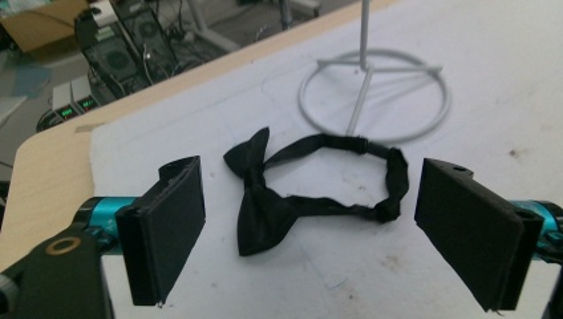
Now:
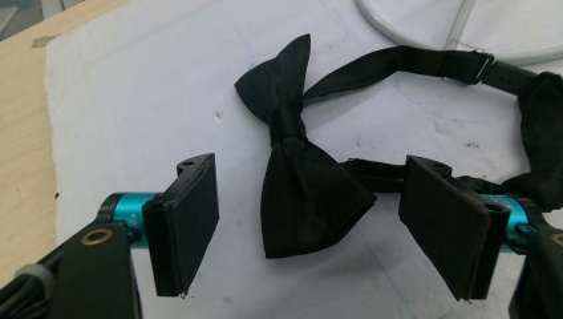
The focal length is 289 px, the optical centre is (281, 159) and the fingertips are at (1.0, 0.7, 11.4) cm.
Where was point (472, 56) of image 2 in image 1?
[357, 139]
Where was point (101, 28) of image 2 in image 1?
[133, 120]
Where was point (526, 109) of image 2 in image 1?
[388, 167]
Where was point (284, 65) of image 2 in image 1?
[253, 145]
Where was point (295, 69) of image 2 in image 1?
[260, 147]
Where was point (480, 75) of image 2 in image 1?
[365, 149]
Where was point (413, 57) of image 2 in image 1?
[329, 139]
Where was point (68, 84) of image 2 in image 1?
[107, 156]
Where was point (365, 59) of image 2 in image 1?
[302, 141]
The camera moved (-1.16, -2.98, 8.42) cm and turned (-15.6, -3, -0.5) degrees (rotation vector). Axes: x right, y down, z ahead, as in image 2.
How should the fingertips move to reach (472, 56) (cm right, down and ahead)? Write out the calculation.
In image 1: (357, 139)
Lens distortion: small
Corrected for the turn = (357, 139) rotated by (15.6, 3, 0.5) degrees = (379, 56)
Disparity in x = 379 - 472 = -93 px
Pixels from centre = 379 - 281 = 98 px
Depth = (focal length * move right - pixels from centre * move ahead) / disparity = (289 * (-1.16) - 98 * 8.42) / (-93) = (-335.24 - 825.16) / (-93) = -1160.4 / (-93) = 12.5 cm
Right of the camera = (x - centre x) * depth / focal length = (472 - 281) * 12.5 / 289 = 8.3 cm
Down from the camera = (y - centre y) * depth / focal length = (56 - 159) * 12.5 / 289 = -4.5 cm
Offset = (right, down, depth) - fingertips = (8.3, -4.5, 12.5) - (1.0, 0.7, 11.4) = (7.3, -5.2, 1.1) cm
Between the fingers? no
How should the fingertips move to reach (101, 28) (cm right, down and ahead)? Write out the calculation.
In image 1: (133, 120)
Lens distortion: small
Corrected for the turn = (133, 120) rotated by (15.6, 3, 0.5) degrees = (142, 35)
Disparity in x = 142 - 101 = 41 px
Pixels from centre = 142 - 281 = -139 px
Depth = (focal length * move right - pixels from centre * move ahead) / disparity = (289 * (-1.16) - (-139) * 8.42) / 41 = (-335.24 - (-1170.38)) / 41 = 835.14 / 41 = 20.4 cm
Right of the camera ≈ -12.9 cm
Down from the camera ≈ -9.4 cm
Offset = (right, down, depth) - fingertips = (-12.9, -9.4, 20.4) - (1.0, 0.7, 11.4) = (-13.9, -10.1, 9.0) cm
Between the fingers? no
